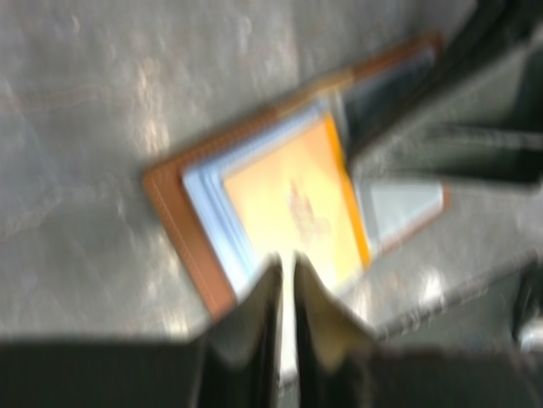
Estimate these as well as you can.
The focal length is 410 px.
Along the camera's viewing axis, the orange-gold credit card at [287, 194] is 0.17 metres out.
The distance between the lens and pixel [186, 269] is 0.17 metres.
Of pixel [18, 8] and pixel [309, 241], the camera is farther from pixel [309, 241].
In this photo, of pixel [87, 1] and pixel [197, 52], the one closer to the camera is pixel [87, 1].
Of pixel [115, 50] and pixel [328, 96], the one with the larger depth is pixel [328, 96].
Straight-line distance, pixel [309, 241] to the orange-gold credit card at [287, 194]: 0.03 metres.
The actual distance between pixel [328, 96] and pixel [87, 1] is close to 0.10 metres.
